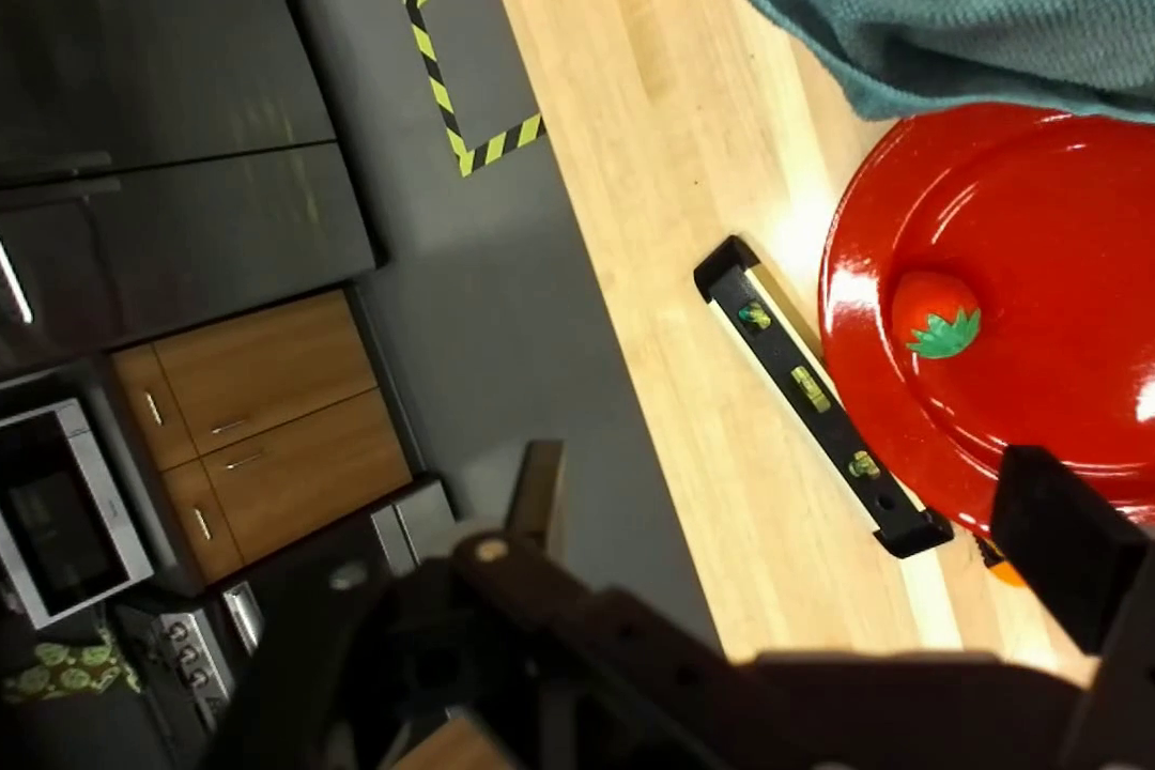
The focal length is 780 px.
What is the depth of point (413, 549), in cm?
255.9
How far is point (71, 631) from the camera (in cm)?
235.0
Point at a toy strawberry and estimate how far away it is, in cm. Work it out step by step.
Location: (936, 311)
Edges: (891, 312), (980, 320)
Span in the image = √((980 − 891)² + (320 − 312)²) = 89 px
True span ≈ 4.4 cm
Depth = focal length × true span ÷ span in the image = 780 × 4.4 ÷ 89 = 38.6 cm
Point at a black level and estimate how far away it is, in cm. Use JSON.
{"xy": [818, 396], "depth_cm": 48.1}
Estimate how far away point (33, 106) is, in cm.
187.4
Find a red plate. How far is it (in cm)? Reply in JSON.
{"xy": [1108, 267], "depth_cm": 37.6}
